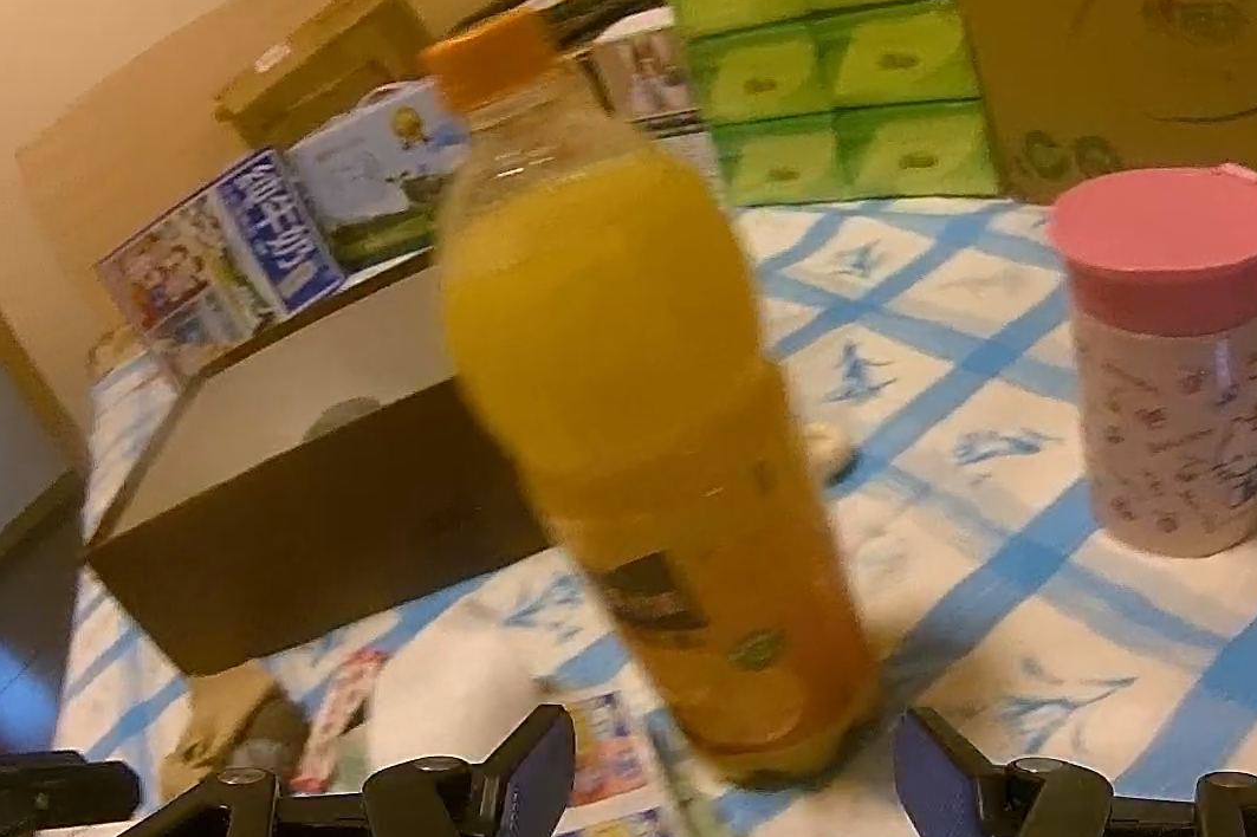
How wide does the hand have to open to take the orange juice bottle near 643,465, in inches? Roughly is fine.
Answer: 3 in
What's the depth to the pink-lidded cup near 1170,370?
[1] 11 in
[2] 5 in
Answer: 1
